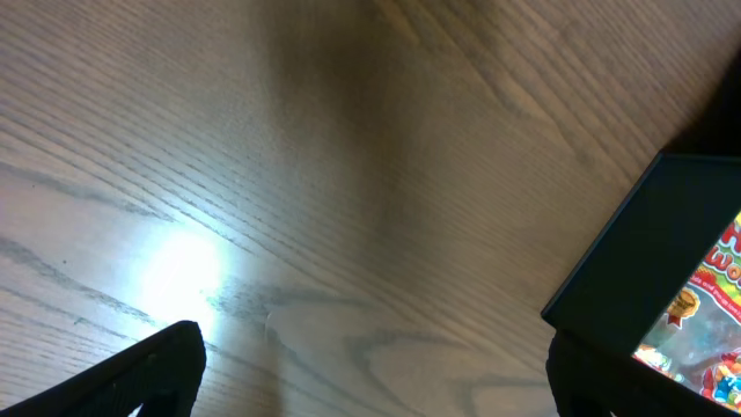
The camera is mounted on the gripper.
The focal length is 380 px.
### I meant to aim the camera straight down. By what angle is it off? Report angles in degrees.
19 deg

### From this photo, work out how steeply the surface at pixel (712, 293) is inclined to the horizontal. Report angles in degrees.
5 deg

